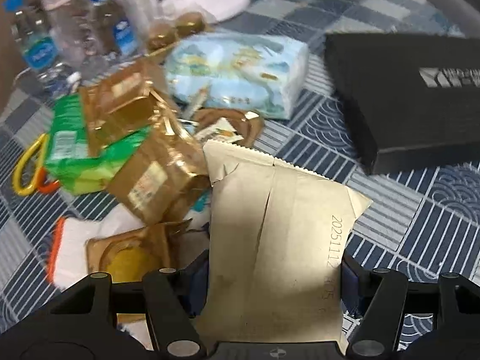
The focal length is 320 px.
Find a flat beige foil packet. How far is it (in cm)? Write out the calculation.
Pixel: (279, 224)
Opposite edges: (210, 240), (345, 247)
Apparent size = sqrt((345 - 210)**2 + (247 - 240)**2) = 135 px
Physical size ~ 5.4 cm
Depth = focal length * physical size / apparent size = 320 * 5.4 / 135 = 12.8 cm
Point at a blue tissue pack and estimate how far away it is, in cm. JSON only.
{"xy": [241, 72], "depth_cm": 31.8}
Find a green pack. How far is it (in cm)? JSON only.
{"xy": [68, 144], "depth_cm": 26.2}
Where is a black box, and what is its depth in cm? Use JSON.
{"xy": [439, 97], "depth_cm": 30.9}
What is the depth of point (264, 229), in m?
0.12
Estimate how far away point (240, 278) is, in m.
0.12
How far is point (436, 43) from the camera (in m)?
0.37
